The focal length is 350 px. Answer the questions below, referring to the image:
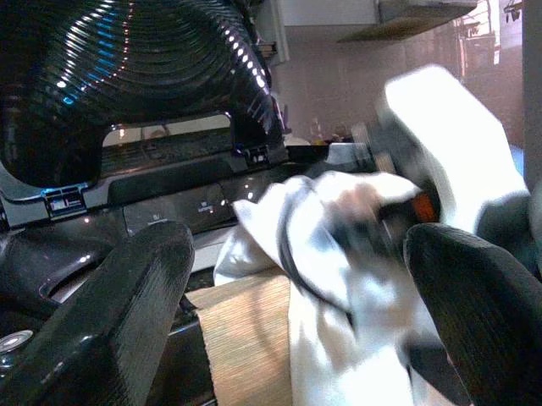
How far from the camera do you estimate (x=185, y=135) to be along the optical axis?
586 mm

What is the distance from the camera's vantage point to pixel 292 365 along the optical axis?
0.729 ft

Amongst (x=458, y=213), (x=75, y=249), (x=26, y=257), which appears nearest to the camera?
(x=458, y=213)

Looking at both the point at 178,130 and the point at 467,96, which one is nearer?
the point at 467,96

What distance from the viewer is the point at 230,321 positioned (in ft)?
0.704

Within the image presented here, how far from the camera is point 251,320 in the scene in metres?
0.220

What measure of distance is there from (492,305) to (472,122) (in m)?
0.090

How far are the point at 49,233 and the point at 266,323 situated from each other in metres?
0.407

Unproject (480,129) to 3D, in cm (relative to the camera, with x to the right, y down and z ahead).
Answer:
(8.0, -2.9, 13.1)

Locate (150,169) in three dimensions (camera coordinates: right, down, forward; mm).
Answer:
(-205, -57, 563)

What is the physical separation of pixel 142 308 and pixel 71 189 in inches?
19.98

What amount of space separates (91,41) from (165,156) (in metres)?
0.199

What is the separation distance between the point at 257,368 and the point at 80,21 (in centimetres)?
50.4

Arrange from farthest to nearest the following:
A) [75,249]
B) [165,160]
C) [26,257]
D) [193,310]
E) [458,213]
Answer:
[165,160] > [75,249] > [26,257] > [193,310] > [458,213]

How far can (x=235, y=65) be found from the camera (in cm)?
57.7

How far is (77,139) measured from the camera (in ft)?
1.535

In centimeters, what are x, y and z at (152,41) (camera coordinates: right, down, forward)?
(-18.2, -24.4, 50.7)

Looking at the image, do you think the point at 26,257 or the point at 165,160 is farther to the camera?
the point at 165,160

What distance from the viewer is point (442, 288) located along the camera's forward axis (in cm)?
8.5

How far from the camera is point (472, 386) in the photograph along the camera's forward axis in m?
0.072

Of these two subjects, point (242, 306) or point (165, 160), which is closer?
point (242, 306)

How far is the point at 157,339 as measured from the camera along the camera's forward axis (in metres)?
0.076

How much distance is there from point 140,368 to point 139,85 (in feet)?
1.643
